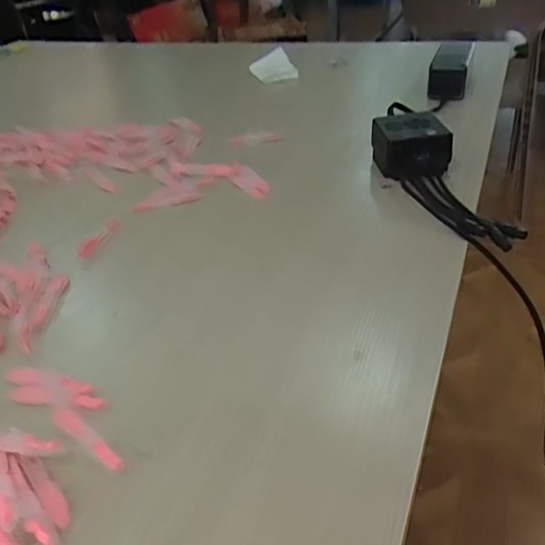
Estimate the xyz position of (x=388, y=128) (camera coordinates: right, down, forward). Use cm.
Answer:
(13.6, -16.9, 64.6)

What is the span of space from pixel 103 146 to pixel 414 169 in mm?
434

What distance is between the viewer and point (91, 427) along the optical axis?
0.364 metres

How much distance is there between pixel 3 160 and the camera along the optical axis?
773 millimetres

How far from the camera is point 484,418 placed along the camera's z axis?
3.752 feet

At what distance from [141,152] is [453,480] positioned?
845 mm

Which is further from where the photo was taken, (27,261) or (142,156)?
(142,156)

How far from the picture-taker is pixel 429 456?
3.664 feet

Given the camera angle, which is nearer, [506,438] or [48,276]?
[48,276]

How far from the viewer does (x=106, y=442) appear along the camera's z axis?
35.3 cm

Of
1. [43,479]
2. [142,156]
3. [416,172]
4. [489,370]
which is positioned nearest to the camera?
[43,479]

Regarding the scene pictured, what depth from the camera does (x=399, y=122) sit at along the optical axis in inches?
25.66

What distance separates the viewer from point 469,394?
1.191 meters

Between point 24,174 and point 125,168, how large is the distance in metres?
0.139

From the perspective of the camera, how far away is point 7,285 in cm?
51.6

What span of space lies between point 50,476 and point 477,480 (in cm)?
93.3

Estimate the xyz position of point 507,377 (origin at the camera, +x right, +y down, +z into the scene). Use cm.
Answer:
(51.6, 23.2, 120.5)

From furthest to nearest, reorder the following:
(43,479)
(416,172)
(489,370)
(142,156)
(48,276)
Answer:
(489,370), (142,156), (416,172), (48,276), (43,479)

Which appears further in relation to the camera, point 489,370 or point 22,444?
point 489,370

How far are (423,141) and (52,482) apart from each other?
1.643ft

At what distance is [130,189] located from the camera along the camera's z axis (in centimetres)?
67.8

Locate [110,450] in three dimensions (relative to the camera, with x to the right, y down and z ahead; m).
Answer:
(-0.103, 0.113, 0.348)

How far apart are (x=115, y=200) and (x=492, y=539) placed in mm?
867
